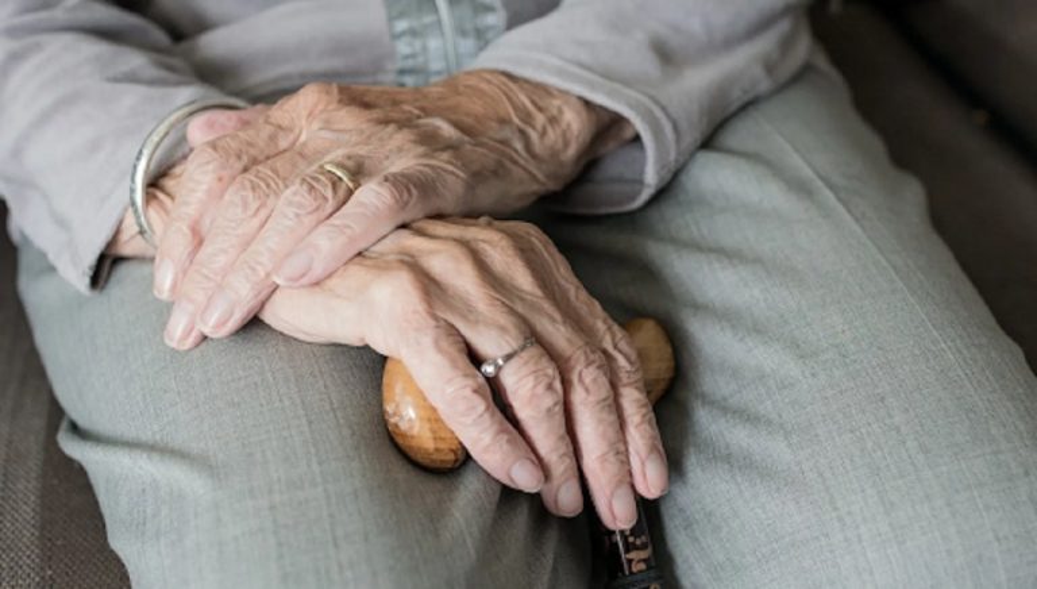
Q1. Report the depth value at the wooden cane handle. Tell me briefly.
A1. Looks like 0.549 metres.

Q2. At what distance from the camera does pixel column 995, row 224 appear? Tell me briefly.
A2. Looks like 0.760 metres.

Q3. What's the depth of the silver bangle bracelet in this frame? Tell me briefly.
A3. It's about 0.607 metres away.

